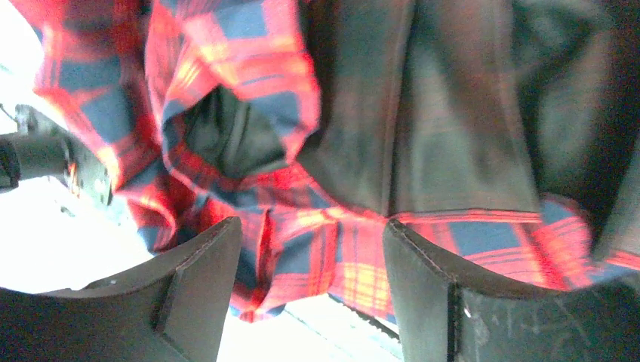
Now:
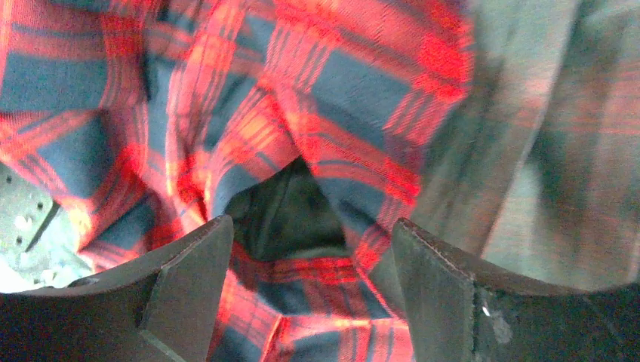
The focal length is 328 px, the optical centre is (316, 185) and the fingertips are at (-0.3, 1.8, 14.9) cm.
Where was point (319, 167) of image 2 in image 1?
[240, 89]
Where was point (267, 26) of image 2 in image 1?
out of view
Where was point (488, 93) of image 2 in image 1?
out of view
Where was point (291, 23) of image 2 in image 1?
out of view
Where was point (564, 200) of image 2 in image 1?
[456, 69]
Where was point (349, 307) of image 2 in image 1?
[296, 202]
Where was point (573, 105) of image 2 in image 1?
out of view
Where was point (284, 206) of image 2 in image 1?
[247, 133]
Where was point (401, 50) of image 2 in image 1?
out of view
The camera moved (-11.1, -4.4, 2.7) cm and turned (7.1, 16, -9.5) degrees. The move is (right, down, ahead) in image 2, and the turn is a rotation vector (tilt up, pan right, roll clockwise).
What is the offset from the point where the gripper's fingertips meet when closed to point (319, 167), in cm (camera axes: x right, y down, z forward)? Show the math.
In image 1: (240, 89)
Lens distortion: small
Without the rotation = (240, 89) rotated by (-7.1, -16, 9.5) degrees = (154, 104)
Parallax in x = 154 - 319 = -165 px
Pixels from centre = 154 - 316 = -162 px
Depth = (focal length * move right - pixels from centre * move ahead) / parallax = (328 * (-11.1) - (-162) * 2.7) / (-165) = (-3640.8 - (-437.4)) / (-165) = -3203.4 / (-165) = 19.4 cm
Right of the camera = (x - centre x) * depth / focal length = (319 - 316) * 19.4 / 328 = 0.2 cm
Down from the camera = (y - centre y) * depth / focal length = (167 - 185) * 19.4 / 328 = -1.1 cm
Offset = (right, down, depth) - fingertips = (0.2, -1.1, 19.4) - (-0.3, 1.8, 14.9) = (0.5, -2.9, 4.5) cm
Between the fingers? no
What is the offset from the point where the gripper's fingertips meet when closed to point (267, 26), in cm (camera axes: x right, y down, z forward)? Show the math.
In image 1: out of view, so can't triangulate
Depth by eye: about 16.0 cm
Right of the camera = (x - centre x) * depth / focal length = (267 - 316) * 16.0 / 328 = -2.4 cm
Down from the camera = (y - centre y) * depth / focal length = (26 - 185) * 16.0 / 328 = -7.8 cm
Offset = (right, down, depth) - fingertips = (-2.4, -7.8, 16.0) - (-0.3, 1.8, 14.9) = (-2.1, -9.6, 1.1) cm
Between the fingers? no
